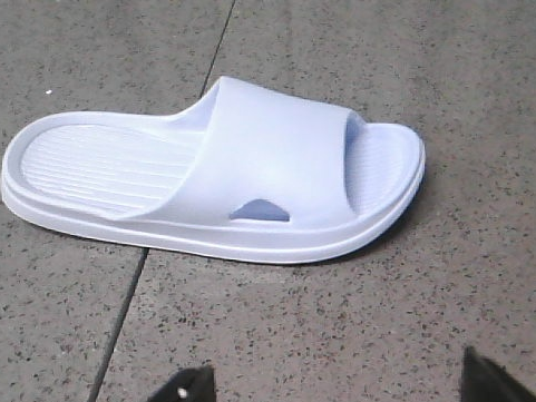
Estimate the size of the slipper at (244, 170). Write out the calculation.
Physical size ~ 22.9 cm
Endpoints: (15, 136), (413, 195)
Apparent size = sqrt((413 - 15)**2 + (195 - 136)**2) = 402 px
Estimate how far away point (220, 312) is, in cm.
27.9
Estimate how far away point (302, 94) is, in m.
0.404
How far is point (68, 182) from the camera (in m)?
0.306
